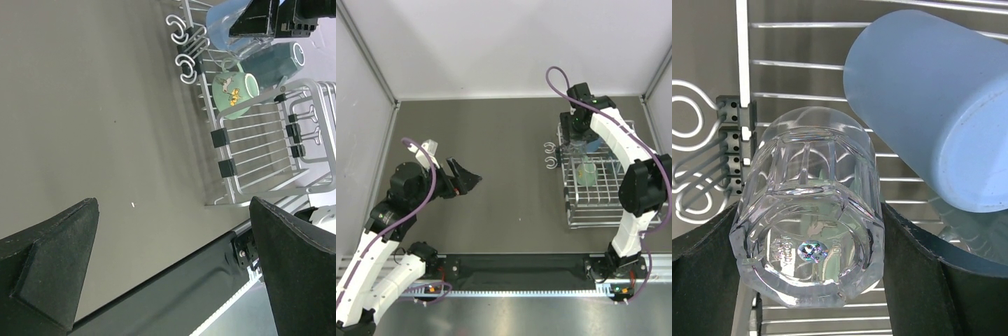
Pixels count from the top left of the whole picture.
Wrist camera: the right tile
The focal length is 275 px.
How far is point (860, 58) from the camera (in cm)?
18.2
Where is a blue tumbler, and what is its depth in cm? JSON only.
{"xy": [945, 112], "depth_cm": 9.6}
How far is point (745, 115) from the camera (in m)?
0.19
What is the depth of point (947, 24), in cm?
14.1
